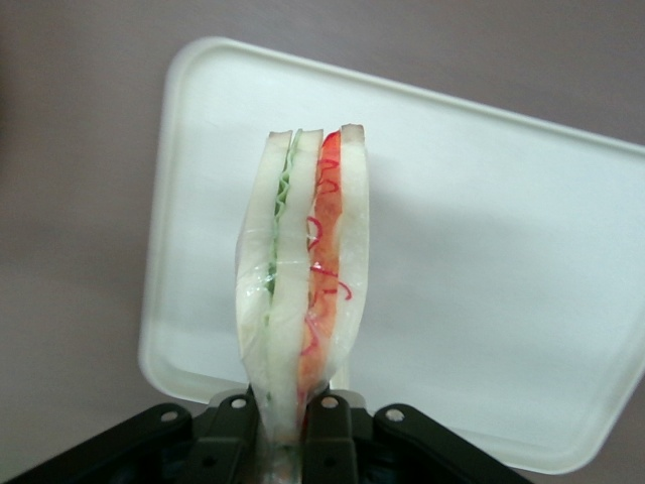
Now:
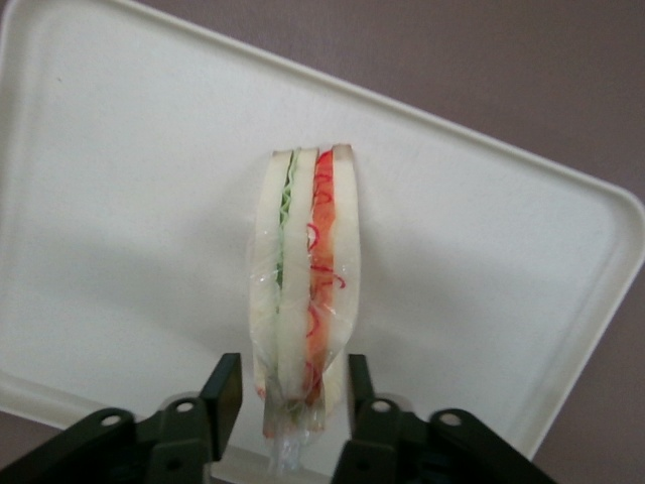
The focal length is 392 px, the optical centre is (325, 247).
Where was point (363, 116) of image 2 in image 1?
[477, 127]
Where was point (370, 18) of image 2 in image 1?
[482, 41]
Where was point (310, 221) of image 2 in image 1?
moved
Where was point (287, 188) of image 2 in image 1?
moved
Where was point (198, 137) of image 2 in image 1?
hidden
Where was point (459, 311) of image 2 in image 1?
[561, 282]
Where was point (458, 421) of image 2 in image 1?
on the gripper
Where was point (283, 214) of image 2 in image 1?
moved
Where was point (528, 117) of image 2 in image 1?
[624, 111]
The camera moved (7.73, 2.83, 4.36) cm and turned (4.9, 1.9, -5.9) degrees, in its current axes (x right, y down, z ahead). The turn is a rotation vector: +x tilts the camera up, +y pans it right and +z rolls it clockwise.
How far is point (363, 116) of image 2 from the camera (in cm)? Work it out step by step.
In image 1: (477, 127)
Lens distortion: small
Without the rotation = (477, 127) rotated by (-4.9, -1.9, 5.9) degrees = (469, 179)
Disparity in x = 469 - 363 = 106 px
Pixels from centre = 469 - 325 = 144 px
Depth = (focal length * move right - pixels from centre * move ahead) / disparity = (392 * 7.73 - 144 * 4.36) / 106 = (3030.16 - 627.84) / 106 = 2402.32 / 106 = 22.7 cm
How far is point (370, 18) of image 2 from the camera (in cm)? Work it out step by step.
In image 1: (482, 41)
Lens distortion: small
Without the rotation = (482, 41) rotated by (-4.9, -1.9, 5.9) degrees = (479, 100)
Disparity in x = 479 - 370 = 109 px
Pixels from centre = 479 - 325 = 154 px
Depth = (focal length * move right - pixels from centre * move ahead) / disparity = (392 * 7.73 - 154 * 4.36) / 109 = (3030.16 - 671.44) / 109 = 2358.72 / 109 = 21.6 cm
